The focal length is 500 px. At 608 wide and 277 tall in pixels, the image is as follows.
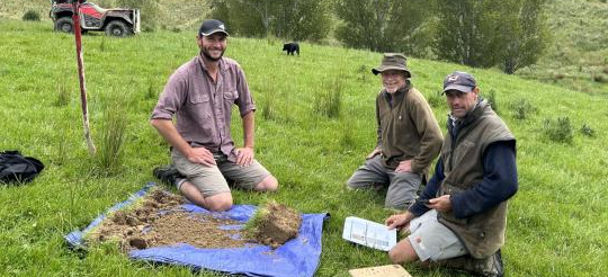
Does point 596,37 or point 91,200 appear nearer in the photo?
point 91,200

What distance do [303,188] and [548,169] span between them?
3.80 meters

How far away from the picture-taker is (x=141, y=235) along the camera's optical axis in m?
3.63

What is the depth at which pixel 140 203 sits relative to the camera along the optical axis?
417cm

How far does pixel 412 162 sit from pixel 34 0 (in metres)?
53.7

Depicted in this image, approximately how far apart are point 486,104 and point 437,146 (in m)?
1.37

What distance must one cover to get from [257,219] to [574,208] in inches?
146

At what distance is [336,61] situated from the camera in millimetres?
14428

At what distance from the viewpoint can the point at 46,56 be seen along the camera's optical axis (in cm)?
1029

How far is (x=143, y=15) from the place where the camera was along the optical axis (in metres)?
36.2

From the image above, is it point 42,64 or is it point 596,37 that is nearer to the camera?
point 42,64

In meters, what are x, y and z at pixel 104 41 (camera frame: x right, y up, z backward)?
(-4.83, 2.35, -12.34)

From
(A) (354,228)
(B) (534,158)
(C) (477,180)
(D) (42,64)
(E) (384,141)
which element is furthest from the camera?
(D) (42,64)

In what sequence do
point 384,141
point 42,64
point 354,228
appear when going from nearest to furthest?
point 354,228 < point 384,141 < point 42,64

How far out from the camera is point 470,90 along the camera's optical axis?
11.6 feet

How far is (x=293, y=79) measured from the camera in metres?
11.0

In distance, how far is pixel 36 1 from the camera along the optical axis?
49.2 m

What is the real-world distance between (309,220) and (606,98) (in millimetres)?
17209

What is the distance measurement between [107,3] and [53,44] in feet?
112

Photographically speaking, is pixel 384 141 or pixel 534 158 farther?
pixel 534 158

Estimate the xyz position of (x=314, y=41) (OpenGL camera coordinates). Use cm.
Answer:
(66, 588, -3033)

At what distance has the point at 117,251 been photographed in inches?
131

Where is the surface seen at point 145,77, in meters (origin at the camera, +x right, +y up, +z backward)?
(-2.99, 1.16, -9.61)
